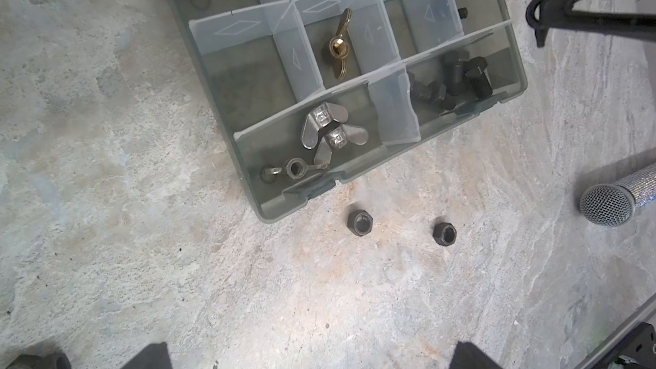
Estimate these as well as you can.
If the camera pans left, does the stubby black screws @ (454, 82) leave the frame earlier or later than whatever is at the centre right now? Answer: earlier
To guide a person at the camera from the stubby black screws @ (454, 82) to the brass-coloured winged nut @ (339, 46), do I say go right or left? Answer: left
